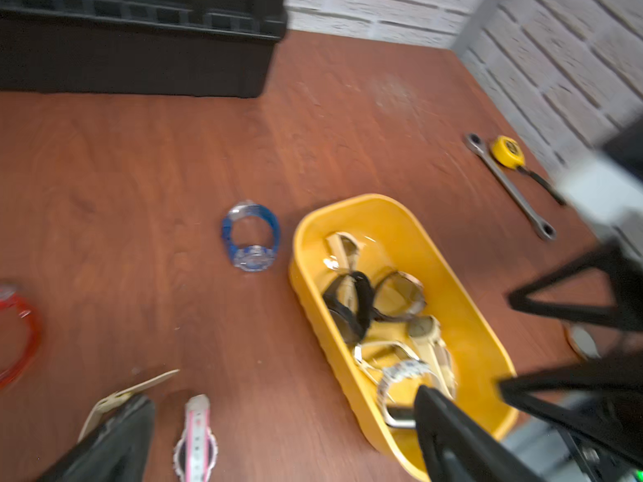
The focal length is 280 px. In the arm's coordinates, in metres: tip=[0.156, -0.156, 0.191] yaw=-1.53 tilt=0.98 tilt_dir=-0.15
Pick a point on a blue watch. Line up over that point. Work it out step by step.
Blue watch: at (253, 258)
Spot straight below the gripper: (233, 397)
Error right in the image: about 0.007 m
Error up in the image: about 0.121 m
Image right, in the arm's axes = (cos(yaw), sin(yaw)) = (cos(-1.53), sin(-1.53)) = (0.041, -0.999)
Image up, in the arm's axes = (-sin(yaw), cos(yaw)) = (0.999, 0.041)
Move = error right * image right + error up * image up = 0.007 * (0.041, -0.999) + 0.121 * (0.999, 0.041) = (0.121, -0.002) m
Target = tip + move = (0.156, -0.156) + (0.121, -0.002) = (0.277, -0.158) m
Length of the move = sqrt(0.121^2 + (-0.002)^2) = 0.121 m
Lined up to begin with (within 0.02 m)? 0.121 >= 0.02, so no
